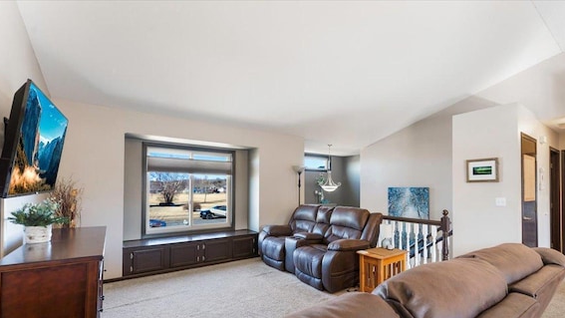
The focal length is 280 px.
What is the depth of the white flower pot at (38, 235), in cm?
203.3
